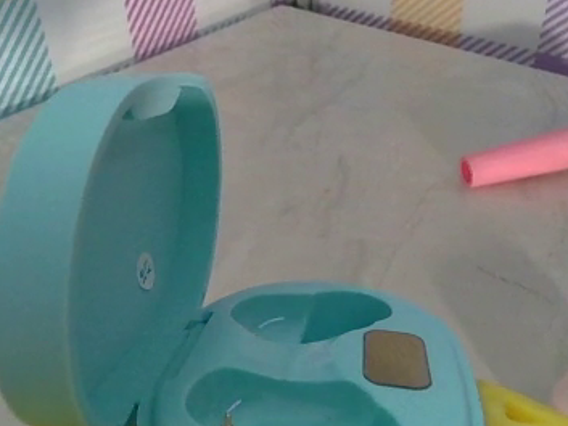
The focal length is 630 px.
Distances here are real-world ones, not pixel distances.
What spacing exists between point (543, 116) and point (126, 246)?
0.474 meters

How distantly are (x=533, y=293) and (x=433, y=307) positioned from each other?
5.6cm

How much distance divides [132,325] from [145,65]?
538 mm

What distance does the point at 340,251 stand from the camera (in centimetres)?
36.1

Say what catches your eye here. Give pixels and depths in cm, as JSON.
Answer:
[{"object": "teal charging case", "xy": [306, 420], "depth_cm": 7.5}]

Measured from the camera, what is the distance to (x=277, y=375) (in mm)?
77

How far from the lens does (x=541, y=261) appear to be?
351 millimetres

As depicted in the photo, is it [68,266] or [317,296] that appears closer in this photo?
[68,266]

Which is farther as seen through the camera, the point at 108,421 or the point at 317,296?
the point at 317,296

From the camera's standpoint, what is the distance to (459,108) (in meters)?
0.506

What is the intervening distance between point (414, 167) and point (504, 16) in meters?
0.310

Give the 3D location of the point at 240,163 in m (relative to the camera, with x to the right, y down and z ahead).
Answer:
(-0.030, -0.035, 0.442)

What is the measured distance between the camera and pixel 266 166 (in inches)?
17.21

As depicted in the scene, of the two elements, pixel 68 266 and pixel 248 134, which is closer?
pixel 68 266

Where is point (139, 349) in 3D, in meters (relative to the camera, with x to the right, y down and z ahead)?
(-0.019, 0.018, 0.086)

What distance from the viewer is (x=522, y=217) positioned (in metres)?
0.384

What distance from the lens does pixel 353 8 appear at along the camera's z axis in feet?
2.478

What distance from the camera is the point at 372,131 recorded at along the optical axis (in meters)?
0.477
